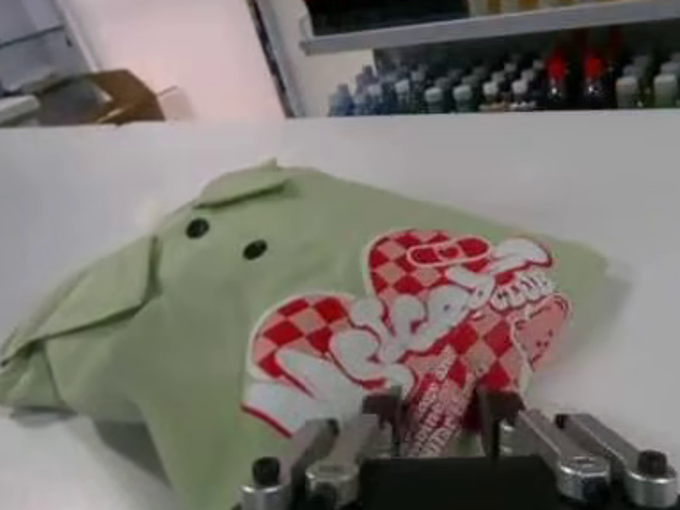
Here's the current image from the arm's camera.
Of the point at (616, 70) and the point at (412, 491), the more distant from the viewpoint is the point at (616, 70).
The estimated depth of the point at (112, 237) from the camera is 525 millimeters.
The distance of the point at (616, 70) from the point at (279, 64) is about 785 millimeters.
The z-distance from the camera to the point at (656, 86) is 1035 millimeters.
Looking through the camera, the point at (279, 64) is about 1481 millimeters away.
The scene depth at the point at (656, 73) is 1110 millimeters.
